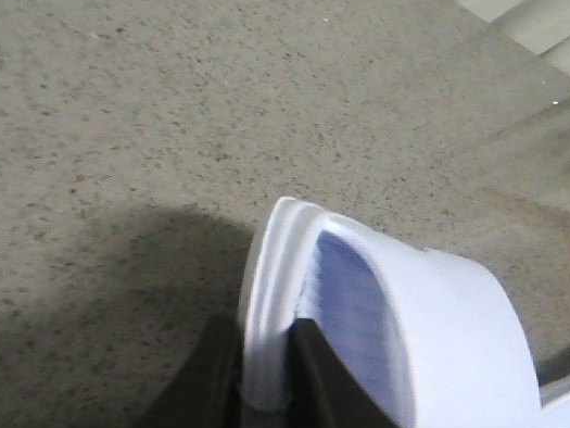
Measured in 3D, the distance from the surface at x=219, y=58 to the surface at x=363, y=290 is 17.4 cm.
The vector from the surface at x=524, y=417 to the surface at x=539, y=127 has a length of 49.1 cm.
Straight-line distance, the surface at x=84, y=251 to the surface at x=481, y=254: 29.9 cm.
